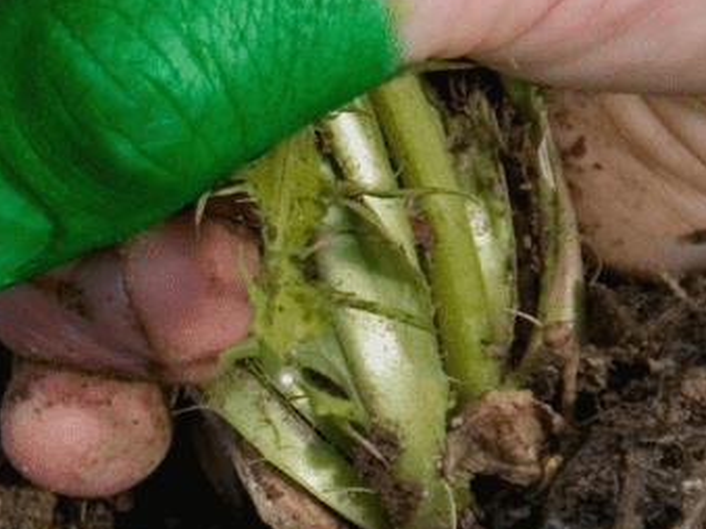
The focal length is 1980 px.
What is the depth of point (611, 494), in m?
0.26
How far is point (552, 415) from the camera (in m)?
0.27
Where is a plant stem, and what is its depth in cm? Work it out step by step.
Pixel: (446, 232)
Edges: (400, 78), (480, 394)
Apparent size = sqrt((480 - 400)^2 + (394 - 78)^2) = 326 px
Actual size: about 4.5 cm
Depth = focal length * actual size / apparent size = 1980 * 4.5 / 326 = 27.3 cm
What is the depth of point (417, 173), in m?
0.27
